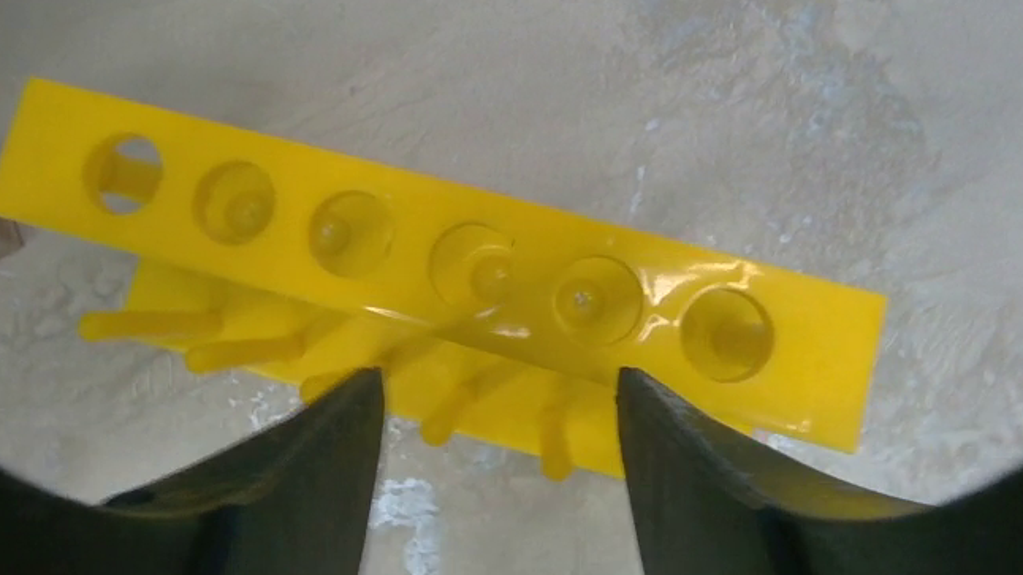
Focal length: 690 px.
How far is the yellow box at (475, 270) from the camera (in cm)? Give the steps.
Real size ≈ 22.6 cm
Opposite edges: (6, 146), (870, 375)
Size in pixels = √((870 − 6)² + (375 − 146)²) = 894 px
Distance = focal length × real size / size in pixels = 690 × 22.6 / 894 = 17.4 cm
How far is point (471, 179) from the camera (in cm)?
26.5
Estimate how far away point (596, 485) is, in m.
0.247
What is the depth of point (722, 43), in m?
0.268
